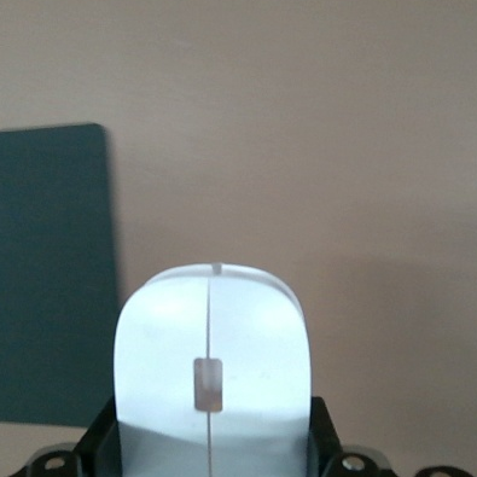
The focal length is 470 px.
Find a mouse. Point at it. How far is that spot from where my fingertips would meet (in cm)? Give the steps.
Where the fingertips would meet: at (215, 434), depth ≈ 16.4 cm
Mouse: at (213, 364), depth ≈ 13.3 cm
Forward = object depth - fingertip depth = 13.3 - 16.4 = -3.1 cm
Right of the fingertips ≈ 0.1 cm
Down from the fingertips ≈ -3.2 cm
Distance = √(forward² + right² + down²) = √((-3.1)² + 0.1² + (-3.2)²) = 4.5 cm
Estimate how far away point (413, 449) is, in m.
0.290
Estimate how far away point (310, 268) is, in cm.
28.4
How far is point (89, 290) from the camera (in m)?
0.314
